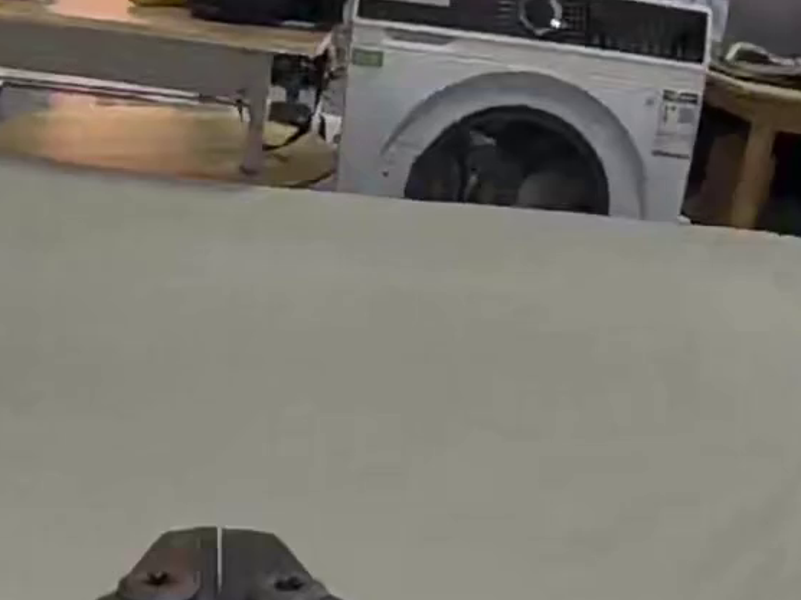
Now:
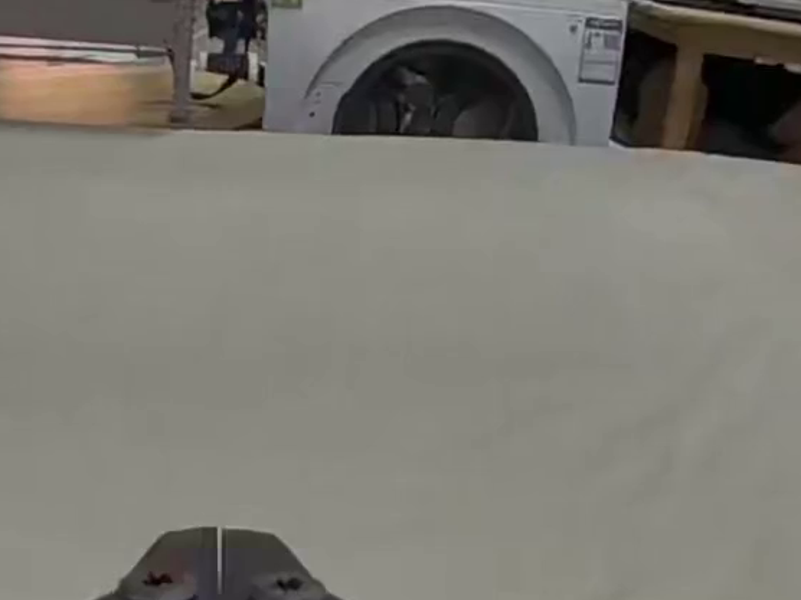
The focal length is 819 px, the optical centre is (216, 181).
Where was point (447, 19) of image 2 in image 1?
[525, 85]
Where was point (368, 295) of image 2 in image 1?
[474, 377]
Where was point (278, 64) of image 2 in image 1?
[354, 121]
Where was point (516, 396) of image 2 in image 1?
[629, 489]
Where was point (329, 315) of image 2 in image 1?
[439, 398]
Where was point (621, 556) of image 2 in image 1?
out of view
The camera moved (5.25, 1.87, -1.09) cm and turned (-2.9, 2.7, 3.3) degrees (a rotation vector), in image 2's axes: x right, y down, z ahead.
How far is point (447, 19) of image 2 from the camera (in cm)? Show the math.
In image 1: (525, 85)
Lens distortion: too large to triangulate
Estimated depth ≈ 123.9 cm
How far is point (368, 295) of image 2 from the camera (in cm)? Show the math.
In image 1: (474, 377)
Lens distortion: too large to triangulate
Estimated depth ≈ 55.8 cm
